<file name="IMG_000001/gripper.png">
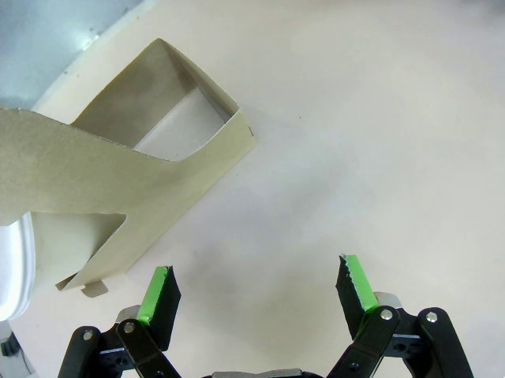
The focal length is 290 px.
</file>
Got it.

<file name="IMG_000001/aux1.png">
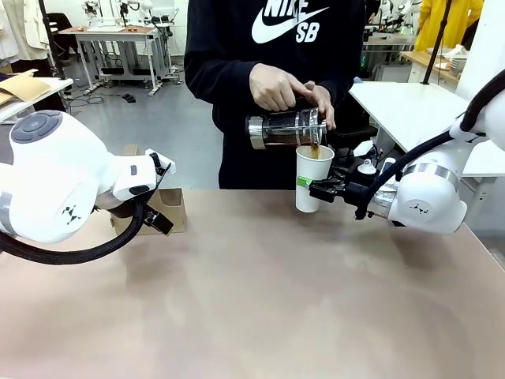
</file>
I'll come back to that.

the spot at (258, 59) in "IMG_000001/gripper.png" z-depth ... 25.3 cm
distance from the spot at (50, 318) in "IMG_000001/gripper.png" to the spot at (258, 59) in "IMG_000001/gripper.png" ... 38.2 cm
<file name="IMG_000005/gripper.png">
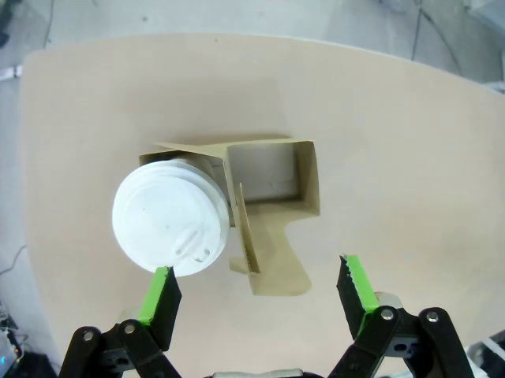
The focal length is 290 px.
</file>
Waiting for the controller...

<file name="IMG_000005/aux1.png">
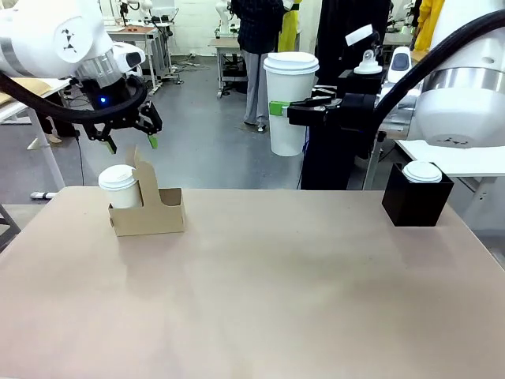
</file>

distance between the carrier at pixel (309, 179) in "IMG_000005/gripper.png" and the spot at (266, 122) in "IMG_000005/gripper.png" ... 9.5 cm
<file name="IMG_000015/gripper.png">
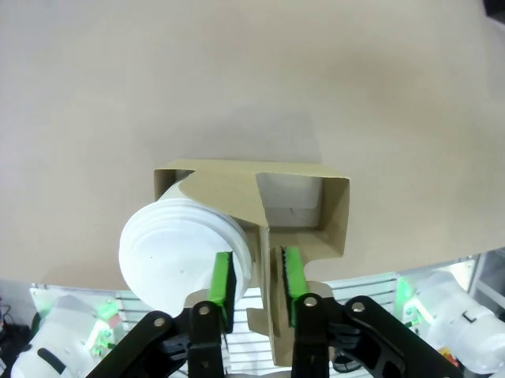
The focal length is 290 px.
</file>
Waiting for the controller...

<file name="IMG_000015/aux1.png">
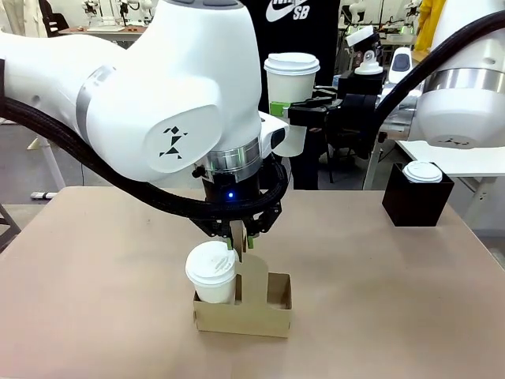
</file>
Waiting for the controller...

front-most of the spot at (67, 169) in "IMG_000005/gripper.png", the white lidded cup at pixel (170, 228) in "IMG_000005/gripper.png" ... the white lidded cup at pixel (170, 228) in "IMG_000005/gripper.png"
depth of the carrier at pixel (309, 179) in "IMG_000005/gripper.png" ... 34.1 cm
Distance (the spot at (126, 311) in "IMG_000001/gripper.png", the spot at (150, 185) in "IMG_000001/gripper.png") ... 8.0 cm
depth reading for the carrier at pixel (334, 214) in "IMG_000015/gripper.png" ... 32.1 cm
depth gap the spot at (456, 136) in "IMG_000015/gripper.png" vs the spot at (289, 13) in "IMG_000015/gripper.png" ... 4.6 cm
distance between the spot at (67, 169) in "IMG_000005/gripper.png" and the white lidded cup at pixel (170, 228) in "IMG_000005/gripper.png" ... 25.5 cm
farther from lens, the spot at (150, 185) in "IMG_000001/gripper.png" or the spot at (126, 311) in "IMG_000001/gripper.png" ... the spot at (150, 185) in "IMG_000001/gripper.png"
